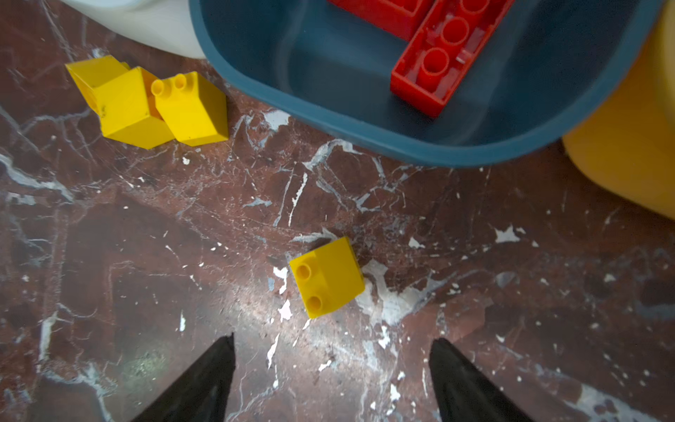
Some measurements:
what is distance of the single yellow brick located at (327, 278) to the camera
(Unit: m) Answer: 0.127 m
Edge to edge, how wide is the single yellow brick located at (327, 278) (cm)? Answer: 3.7 cm
